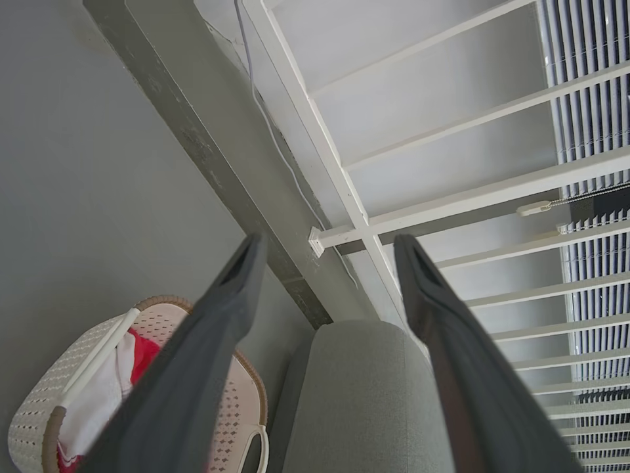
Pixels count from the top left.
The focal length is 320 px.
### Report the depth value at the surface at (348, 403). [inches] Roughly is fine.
24 inches.

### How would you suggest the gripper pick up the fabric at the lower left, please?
Lower the open fingers into the container, pinch a loose fold of the fabric gently, and lift it slowly so it doesn't snag on the rim or handle.

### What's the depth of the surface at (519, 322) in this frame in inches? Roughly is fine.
46 inches.

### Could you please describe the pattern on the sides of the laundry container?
Its sides are covered with rows of small perforated holes.

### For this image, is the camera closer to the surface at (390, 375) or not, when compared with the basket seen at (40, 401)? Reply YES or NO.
NO.

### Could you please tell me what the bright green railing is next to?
The railing is actually white; it's next to the window blinds.

